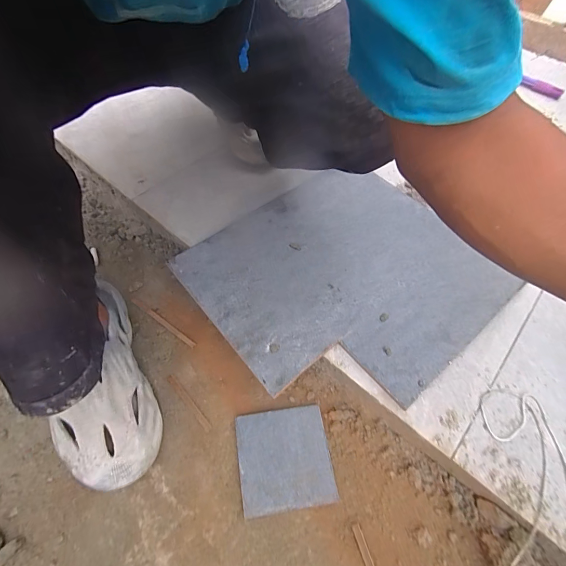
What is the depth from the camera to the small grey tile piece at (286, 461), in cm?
40.7
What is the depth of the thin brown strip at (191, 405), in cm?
44.6
